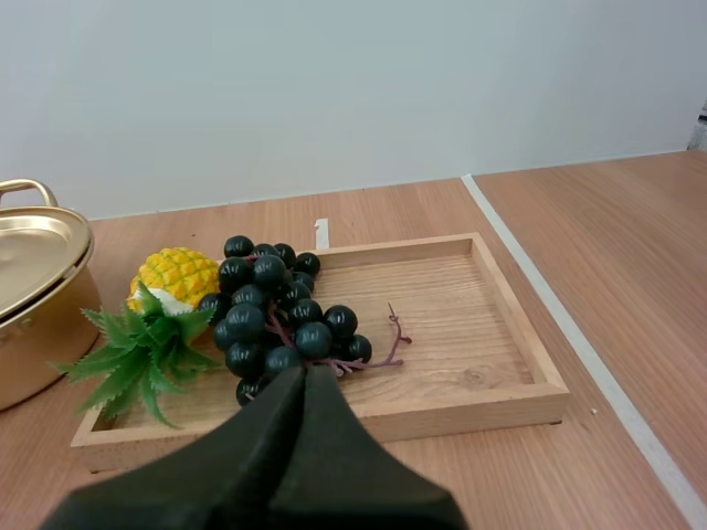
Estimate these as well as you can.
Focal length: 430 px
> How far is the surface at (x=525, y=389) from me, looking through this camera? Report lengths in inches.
Roughly 8.8 in.
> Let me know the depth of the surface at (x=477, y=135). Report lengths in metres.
About 0.452 m.
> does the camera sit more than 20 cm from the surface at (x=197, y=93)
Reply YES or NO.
YES.
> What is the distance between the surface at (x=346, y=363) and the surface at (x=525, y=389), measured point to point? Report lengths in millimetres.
Looks like 98 mm.
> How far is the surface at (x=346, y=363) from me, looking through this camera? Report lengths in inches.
The depth is 9.8 in.
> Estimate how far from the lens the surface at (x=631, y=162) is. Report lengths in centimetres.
I'd say 47.0 cm.
